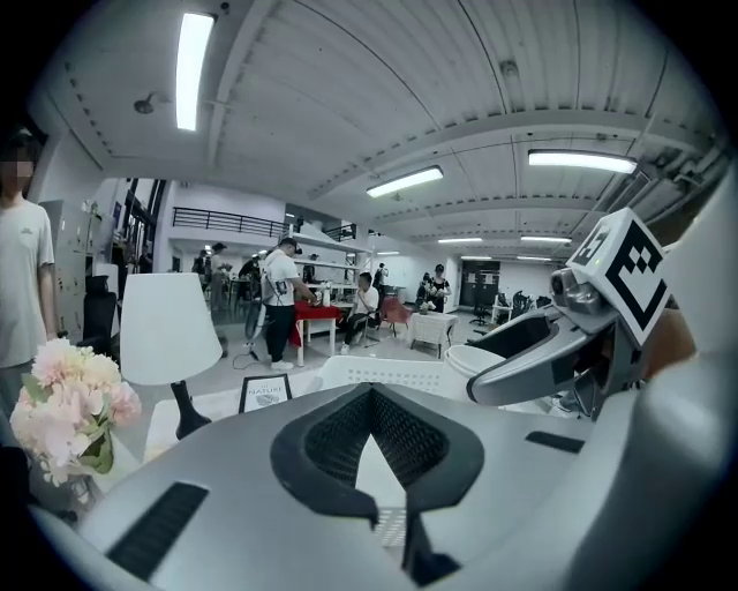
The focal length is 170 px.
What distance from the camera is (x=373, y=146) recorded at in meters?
1.796

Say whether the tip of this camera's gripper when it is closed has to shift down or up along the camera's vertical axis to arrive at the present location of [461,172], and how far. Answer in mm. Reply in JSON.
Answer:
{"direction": "up", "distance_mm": 1922}

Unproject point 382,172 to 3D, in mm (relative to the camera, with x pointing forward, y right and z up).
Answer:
(2294, 205, 1910)

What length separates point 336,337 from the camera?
122.13 inches

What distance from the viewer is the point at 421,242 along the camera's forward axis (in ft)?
15.668

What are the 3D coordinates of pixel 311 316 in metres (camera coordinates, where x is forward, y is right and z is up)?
(2.063, -0.691, -0.220)

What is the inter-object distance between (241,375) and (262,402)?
1.766 meters

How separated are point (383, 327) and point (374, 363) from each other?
3853 millimetres

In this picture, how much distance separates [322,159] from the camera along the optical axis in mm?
2103

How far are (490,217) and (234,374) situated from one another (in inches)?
211.17

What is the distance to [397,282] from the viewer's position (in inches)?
199.54

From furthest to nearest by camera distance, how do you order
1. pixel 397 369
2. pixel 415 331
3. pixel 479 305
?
pixel 479 305 → pixel 415 331 → pixel 397 369

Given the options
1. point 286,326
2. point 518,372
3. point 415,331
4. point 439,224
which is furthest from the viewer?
point 439,224

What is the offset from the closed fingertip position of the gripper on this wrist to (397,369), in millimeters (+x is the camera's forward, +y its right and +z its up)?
(212, 47, -85)

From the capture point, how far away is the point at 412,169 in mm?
2171

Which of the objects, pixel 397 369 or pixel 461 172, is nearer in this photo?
pixel 397 369

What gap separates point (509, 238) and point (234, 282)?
707.9cm

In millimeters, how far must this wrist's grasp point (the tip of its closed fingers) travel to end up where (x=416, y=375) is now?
248

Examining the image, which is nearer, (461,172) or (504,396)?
(504,396)

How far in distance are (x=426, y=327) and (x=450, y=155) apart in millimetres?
2505

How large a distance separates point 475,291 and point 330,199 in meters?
4.830

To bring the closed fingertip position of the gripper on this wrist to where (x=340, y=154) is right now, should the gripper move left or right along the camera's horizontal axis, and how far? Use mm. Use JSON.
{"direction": "left", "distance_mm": 392}

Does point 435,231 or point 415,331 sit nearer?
point 415,331

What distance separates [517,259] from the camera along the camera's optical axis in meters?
4.382

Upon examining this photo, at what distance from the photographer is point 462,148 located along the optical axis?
1.577 meters

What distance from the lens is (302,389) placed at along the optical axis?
51.4 cm

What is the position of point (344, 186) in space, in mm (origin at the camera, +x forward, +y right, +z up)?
(2685, -420, 1938)
